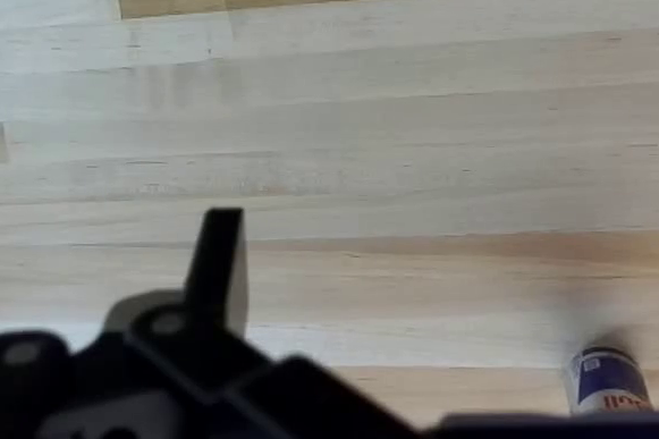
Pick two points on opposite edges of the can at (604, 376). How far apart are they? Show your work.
Physical span: about 4.8 cm
Edges: (567, 379), (642, 375)
Apparent span = sqrt((642 - 567)^2 + (379 - 375)^2) = 75 px
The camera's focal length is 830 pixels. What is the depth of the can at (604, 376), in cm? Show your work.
Distance from the camera = focal length * physical span / apparent span = 830 * 4.8 / 75 = 53.1 cm
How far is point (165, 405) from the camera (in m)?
0.108
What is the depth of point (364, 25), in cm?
57.8
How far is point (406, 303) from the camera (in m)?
0.612
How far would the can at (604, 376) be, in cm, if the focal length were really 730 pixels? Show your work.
Distance from the camera = focal length * physical span / apparent span = 730 * 4.8 / 75 = 46.7 cm
